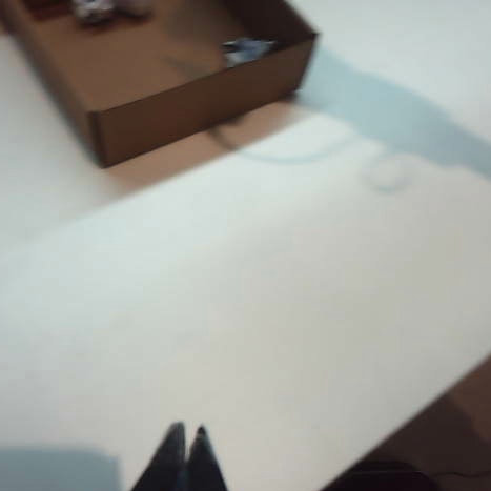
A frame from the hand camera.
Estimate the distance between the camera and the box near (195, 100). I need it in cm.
37.5
